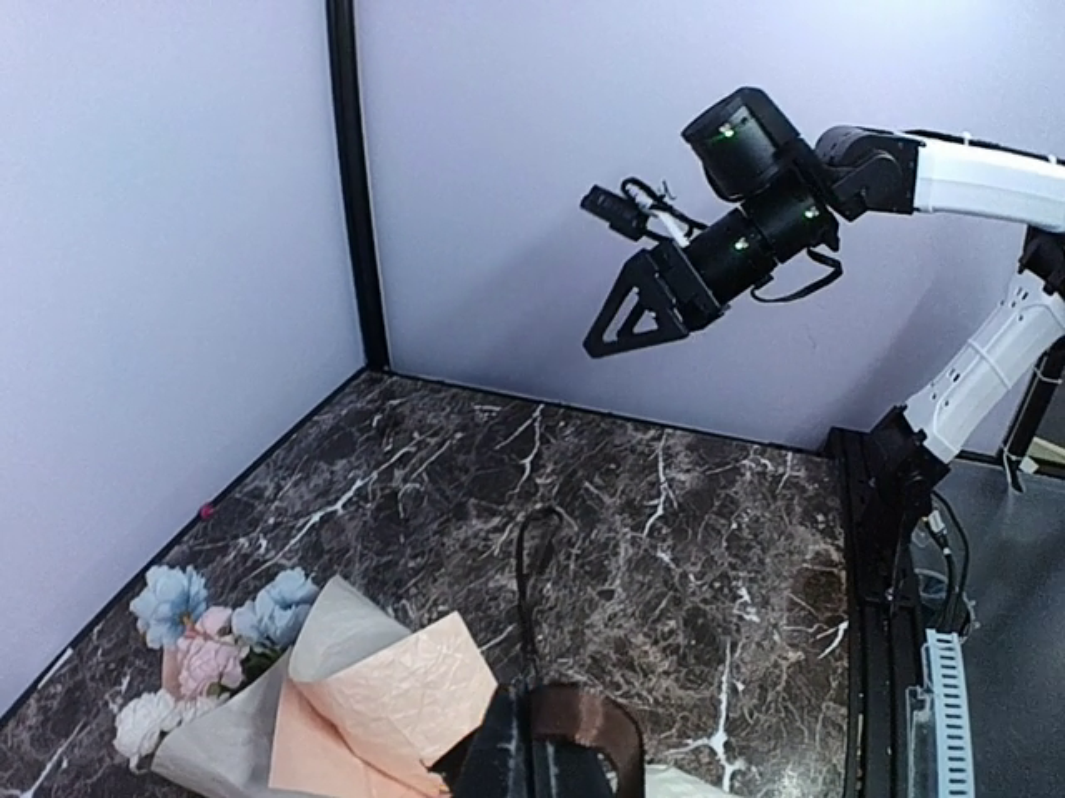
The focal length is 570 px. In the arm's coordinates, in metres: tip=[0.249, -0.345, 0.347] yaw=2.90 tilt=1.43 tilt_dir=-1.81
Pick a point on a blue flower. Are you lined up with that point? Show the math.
Blue flower: pixel (172, 602)
Spot straight below the gripper: below the image
Error right in the image ~ -0.265 m
Error up in the image ~ 0.171 m
Image right, in the arm's axes = (cos(yaw), sin(yaw)) = (cos(2.90), sin(2.90)) = (-0.971, 0.239)
Image up, in the arm's axes = (-sin(yaw), cos(yaw)) = (-0.239, -0.971)
Move = error right * image right + error up * image up = -0.265 * (-0.971, 0.239) + 0.171 * (-0.239, -0.971) = (0.216, -0.229) m
Target = tip + move = (0.249, -0.345) + (0.216, -0.229) = (0.465, -0.574) m
Length of the move = sqrt(0.216**2 + (-0.229)**2) = 0.315 m
Lined up (within 0.02 m)? 0.315 >= 0.02, so no
